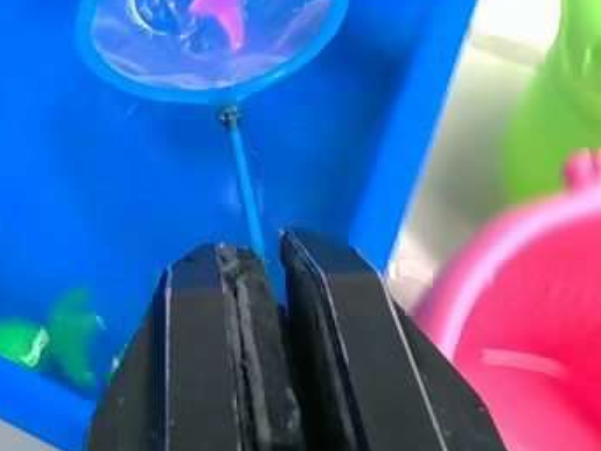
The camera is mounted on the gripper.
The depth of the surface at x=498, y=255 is 13.8 centimeters.
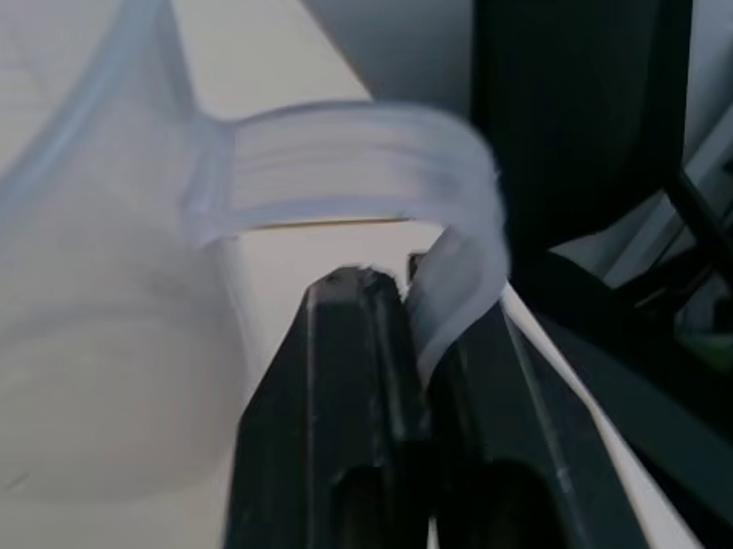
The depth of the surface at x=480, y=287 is 6.7 centimeters.
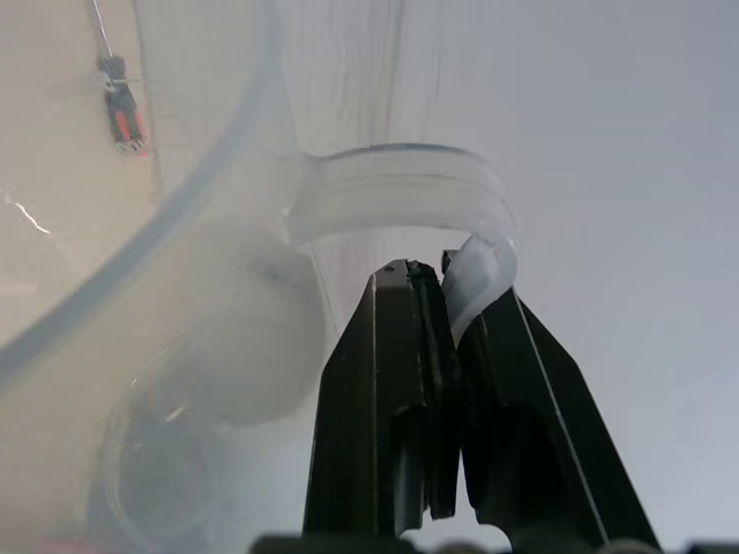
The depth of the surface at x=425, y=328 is 6.6 centimeters.
